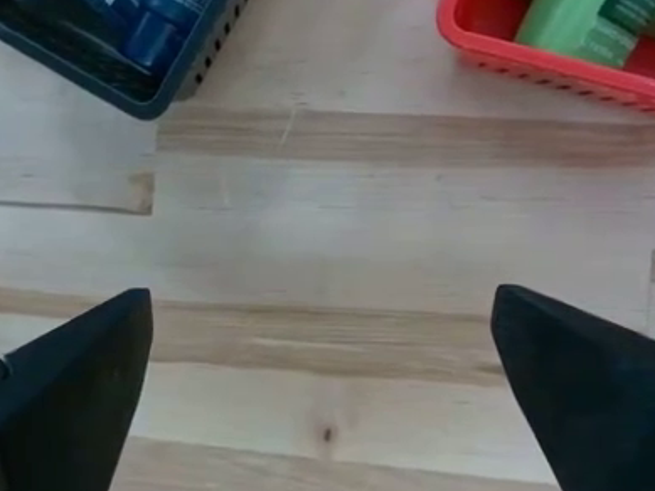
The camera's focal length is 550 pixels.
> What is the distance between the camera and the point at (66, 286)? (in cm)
21.3 cm, roughly.
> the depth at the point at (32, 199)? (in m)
0.213 m, roughly.
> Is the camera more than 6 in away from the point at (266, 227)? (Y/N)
Y.
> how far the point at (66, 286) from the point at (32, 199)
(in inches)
Around 1.5 in, point to point.
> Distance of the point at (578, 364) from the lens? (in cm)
The point at (578, 364) sits about 9.2 cm away.
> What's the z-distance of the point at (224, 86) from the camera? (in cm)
It's roughly 20.8 cm from the lens.
